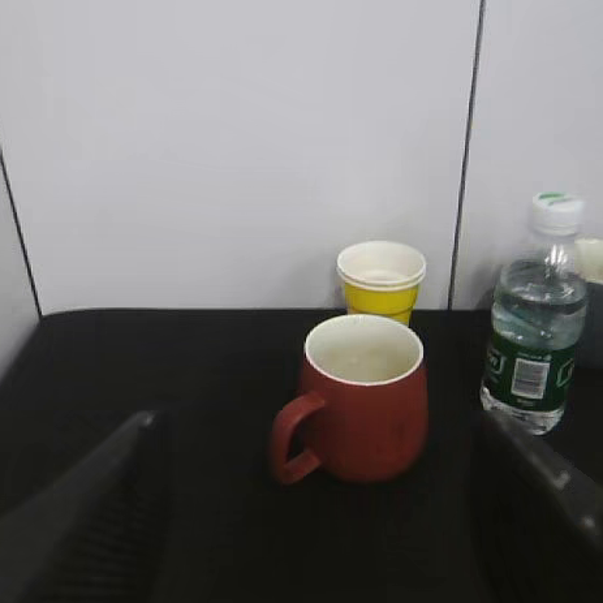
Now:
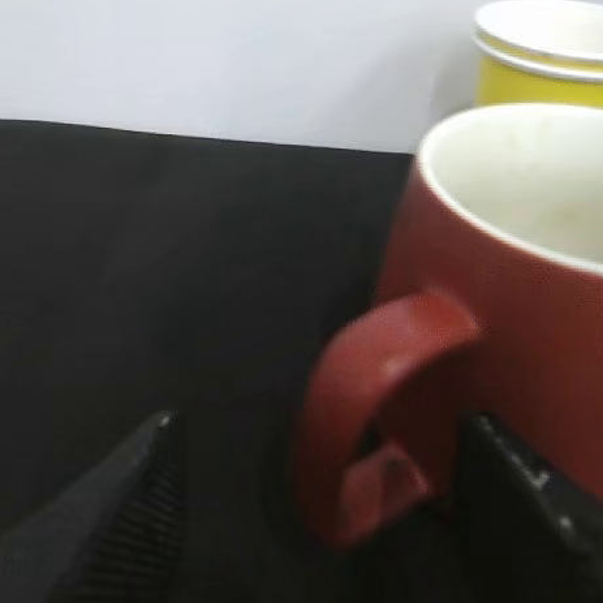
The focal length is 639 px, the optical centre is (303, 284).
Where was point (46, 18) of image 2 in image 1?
[121, 258]
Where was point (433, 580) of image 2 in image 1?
[326, 495]
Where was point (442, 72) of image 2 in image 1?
[332, 269]
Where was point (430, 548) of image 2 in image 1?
[326, 486]
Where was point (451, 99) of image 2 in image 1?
[338, 281]
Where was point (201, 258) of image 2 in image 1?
[221, 381]
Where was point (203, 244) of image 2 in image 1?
[221, 374]
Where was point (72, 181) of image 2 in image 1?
[146, 346]
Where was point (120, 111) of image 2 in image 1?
[161, 299]
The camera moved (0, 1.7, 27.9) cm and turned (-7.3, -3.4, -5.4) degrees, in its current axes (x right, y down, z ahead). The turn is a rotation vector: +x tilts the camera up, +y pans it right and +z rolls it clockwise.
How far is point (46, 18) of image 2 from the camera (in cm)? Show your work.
Match in image 1: (121, 258)
Lens distortion: small
Corrected for the turn = (121, 258) rotated by (7.3, 3.4, 5.4) degrees = (166, 161)
Parallax in y = 161 − 18 = 143 px
Pixels from centre = 161 − 284 = -123 px
Depth = (focal length × move down − pixels from centre × move ahead) / parallax = (639 × 1.7 − (-123) × 27.9) / 143 = (1086.3 − (-3431.7)) / 143 = 4518 / 143 = 31.6 cm
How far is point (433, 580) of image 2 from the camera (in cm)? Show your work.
Match in image 1: (326, 495)
Lens distortion: small
Corrected for the turn = (326, 495) rotated by (7.3, 3.4, 5.4) degrees = (347, 411)
Parallax in y = 411 − 580 = -169 px
Pixels from centre = 411 − 284 = 127 px
Depth = (focal length × move down − pixels from centre × move ahead) / parallax = (639 × 1.7 − 127 × 27.9) / (-169) = (1086.3 − 3543.3) / (-169) = -2457 / (-169) = 14.5 cm
